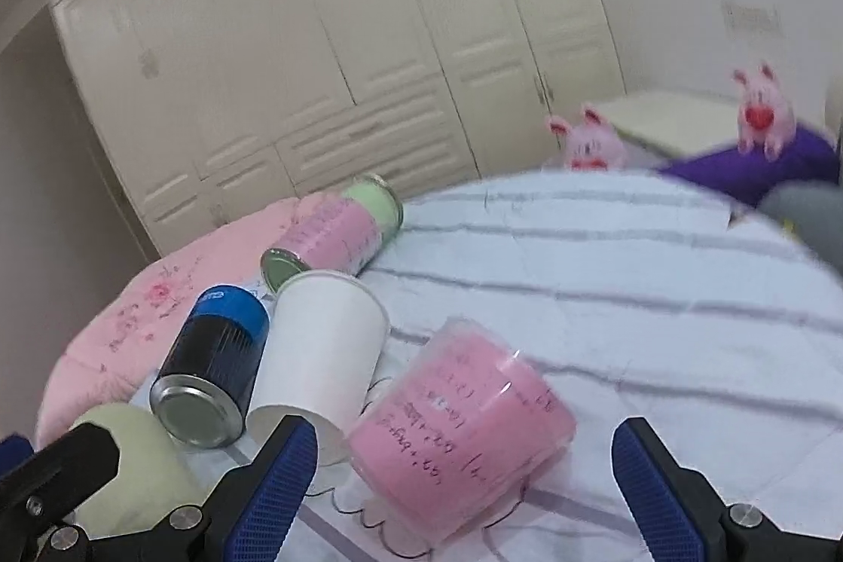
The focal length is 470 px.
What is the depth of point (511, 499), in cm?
17.1
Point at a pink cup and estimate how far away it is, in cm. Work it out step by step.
Position in the image: (468, 420)
Edge pixels: (388, 502), (525, 364)
Apparent size = √((525 − 388)² + (502 − 364)²) = 194 px
Real size ≈ 6.5 cm
Distance = focal length × real size ÷ apparent size = 470 × 6.5 ÷ 194 = 15.7 cm
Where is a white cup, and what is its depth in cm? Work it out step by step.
Position in the image: (326, 339)
Edge pixels: (265, 348), (371, 382)
Apparent size = √((371 − 265)² + (382 − 348)²) = 111 px
Real size ≈ 5.7 cm
Distance = focal length × real size ÷ apparent size = 470 × 5.7 ÷ 111 = 24.1 cm
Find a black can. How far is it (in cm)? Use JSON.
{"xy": [200, 393], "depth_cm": 23.6}
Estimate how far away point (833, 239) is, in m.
0.51
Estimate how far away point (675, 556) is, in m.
0.07
